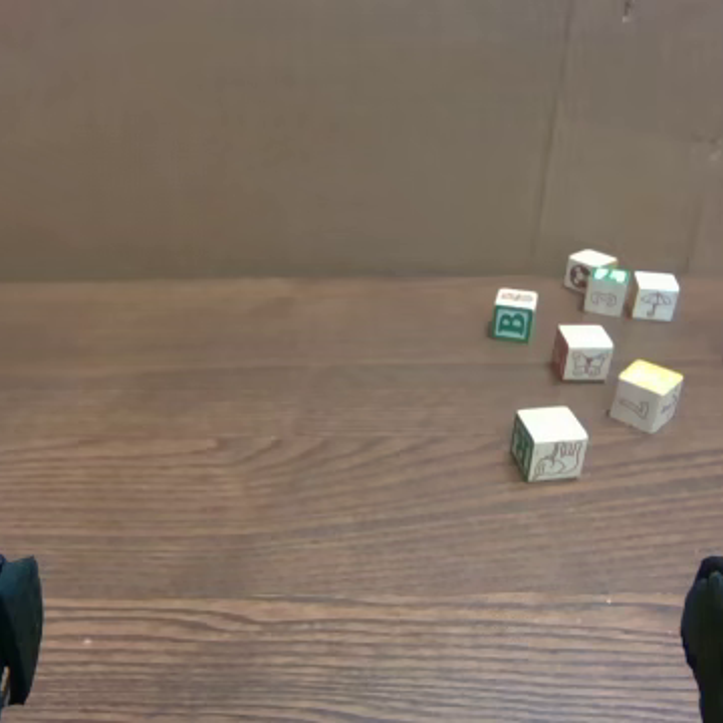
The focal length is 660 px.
Test: the plain pale cube at (551, 440) width greater than 0.8 in? Write 1 for yes and 0 for no.
1
Give your best guess for how wide the acorn-marked cube at (649, 384) is.
~1.5 in
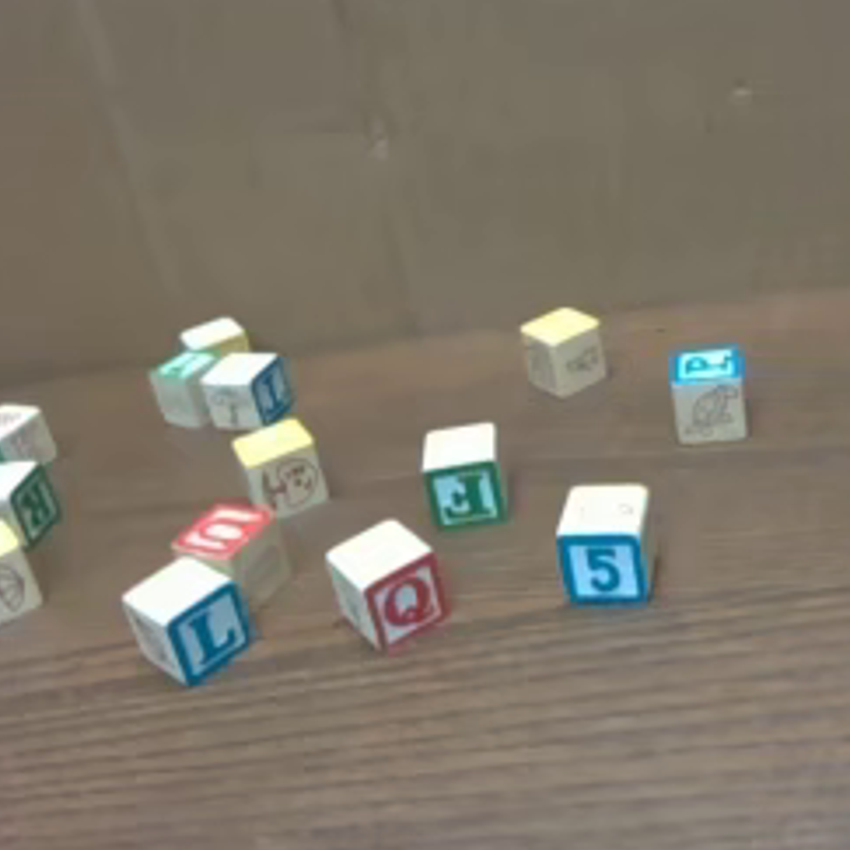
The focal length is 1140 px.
Test: the blue-marked cube at (610, 508) width greater than 0.7 in? Write 1 for yes and 0 for no.
1
